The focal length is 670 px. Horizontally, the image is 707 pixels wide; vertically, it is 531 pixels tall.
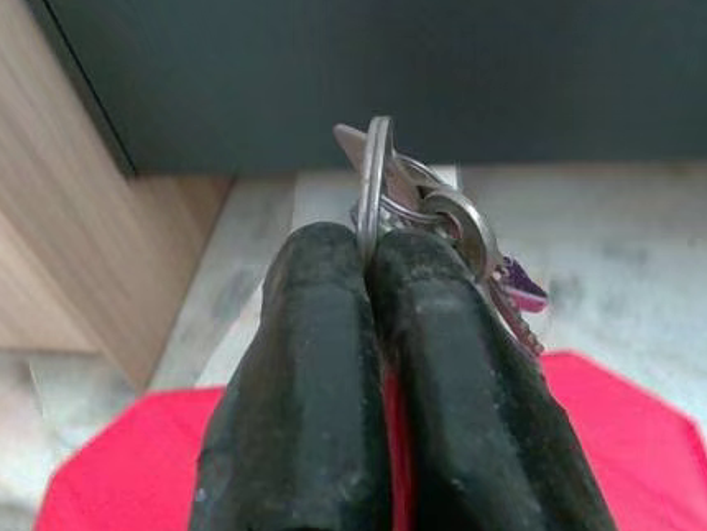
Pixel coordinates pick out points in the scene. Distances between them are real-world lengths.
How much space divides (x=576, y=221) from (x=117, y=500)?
780 mm

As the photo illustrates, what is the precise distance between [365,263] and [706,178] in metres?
0.97

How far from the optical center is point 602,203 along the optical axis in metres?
0.93

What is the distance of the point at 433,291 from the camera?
7.2 cm

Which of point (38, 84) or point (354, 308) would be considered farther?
point (38, 84)

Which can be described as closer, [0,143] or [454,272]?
[454,272]

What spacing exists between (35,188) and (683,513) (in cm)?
63.1

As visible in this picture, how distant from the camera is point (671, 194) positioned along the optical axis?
0.91m

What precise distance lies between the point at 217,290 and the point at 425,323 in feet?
2.97

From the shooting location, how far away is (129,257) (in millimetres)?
809

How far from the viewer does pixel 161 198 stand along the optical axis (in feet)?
2.87

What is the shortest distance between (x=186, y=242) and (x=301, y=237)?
88.3 cm

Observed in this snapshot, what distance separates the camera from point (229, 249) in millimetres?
1000

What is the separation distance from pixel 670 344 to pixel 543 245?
20.5 cm

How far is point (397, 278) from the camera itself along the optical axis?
78mm

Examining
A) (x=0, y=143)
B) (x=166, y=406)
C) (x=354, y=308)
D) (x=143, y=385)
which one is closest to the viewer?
(x=354, y=308)

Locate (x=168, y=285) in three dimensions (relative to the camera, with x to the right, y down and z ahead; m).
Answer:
(-0.253, 0.026, 0.898)

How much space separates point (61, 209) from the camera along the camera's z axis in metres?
0.69

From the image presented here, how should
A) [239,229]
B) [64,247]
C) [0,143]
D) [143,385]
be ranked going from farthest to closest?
1. [239,229]
2. [143,385]
3. [64,247]
4. [0,143]

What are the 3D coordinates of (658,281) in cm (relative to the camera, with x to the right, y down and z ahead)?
(38.2, 2.0, 83.7)

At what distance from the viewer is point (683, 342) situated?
780 mm

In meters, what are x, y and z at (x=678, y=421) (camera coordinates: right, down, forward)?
(0.124, 0.060, 0.258)

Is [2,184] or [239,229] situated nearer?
[2,184]
